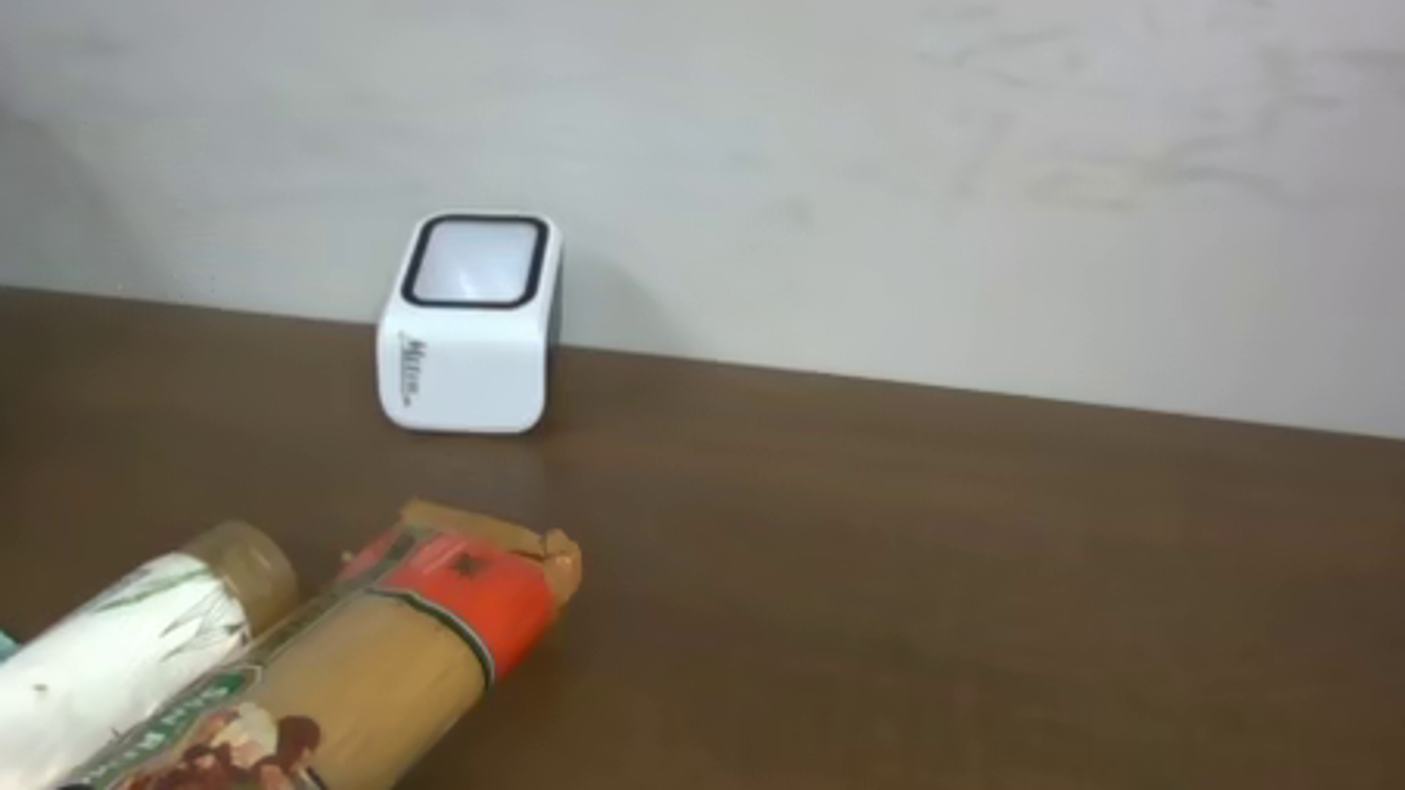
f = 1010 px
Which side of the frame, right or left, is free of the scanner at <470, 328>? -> right
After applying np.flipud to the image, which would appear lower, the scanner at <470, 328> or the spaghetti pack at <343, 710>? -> the scanner
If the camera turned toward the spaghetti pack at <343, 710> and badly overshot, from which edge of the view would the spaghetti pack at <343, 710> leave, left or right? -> right
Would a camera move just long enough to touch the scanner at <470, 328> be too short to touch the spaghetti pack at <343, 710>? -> no
